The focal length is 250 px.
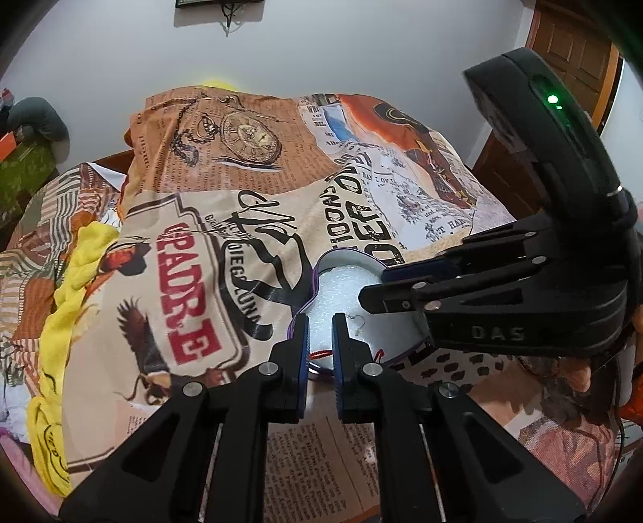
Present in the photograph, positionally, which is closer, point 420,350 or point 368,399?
point 368,399

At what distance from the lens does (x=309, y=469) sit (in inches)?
4.33

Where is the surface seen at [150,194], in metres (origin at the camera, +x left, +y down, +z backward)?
(0.254, -0.094, -0.290)

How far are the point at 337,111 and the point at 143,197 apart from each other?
53.0cm

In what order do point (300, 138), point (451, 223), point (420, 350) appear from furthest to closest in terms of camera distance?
point (300, 138), point (451, 223), point (420, 350)

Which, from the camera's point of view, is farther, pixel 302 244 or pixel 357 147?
pixel 357 147

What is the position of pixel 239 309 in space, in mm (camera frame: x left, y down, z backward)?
(64, 39, -180)

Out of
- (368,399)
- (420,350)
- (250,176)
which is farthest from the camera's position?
(250,176)

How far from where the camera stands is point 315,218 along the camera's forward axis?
0.800 ft

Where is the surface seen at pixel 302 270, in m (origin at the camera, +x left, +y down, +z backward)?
(0.018, 0.010, -0.213)

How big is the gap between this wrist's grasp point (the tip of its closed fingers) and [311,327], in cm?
4.2

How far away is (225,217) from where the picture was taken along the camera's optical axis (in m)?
0.328

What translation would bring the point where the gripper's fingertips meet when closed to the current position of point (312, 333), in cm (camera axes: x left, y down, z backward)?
(0.7, 1.7, -3.6)

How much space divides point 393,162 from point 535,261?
1.128ft

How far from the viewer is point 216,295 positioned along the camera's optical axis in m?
0.178

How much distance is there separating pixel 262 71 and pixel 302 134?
80.3cm

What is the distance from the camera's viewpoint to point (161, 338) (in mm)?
137

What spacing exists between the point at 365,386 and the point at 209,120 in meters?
0.451

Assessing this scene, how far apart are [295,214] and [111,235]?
0.279m

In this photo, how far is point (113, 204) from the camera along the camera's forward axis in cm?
37.1

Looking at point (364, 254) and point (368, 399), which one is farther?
point (364, 254)

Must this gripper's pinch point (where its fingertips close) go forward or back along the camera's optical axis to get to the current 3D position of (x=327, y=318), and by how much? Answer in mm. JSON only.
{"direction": "forward", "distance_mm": 44}

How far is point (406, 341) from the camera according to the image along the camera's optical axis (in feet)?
0.519

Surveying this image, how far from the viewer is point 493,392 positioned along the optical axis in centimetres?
12.3

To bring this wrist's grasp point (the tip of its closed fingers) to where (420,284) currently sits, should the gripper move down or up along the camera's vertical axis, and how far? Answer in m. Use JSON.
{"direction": "up", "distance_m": 0.021}

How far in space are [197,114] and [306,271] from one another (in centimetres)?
35.2

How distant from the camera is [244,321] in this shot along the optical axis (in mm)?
178
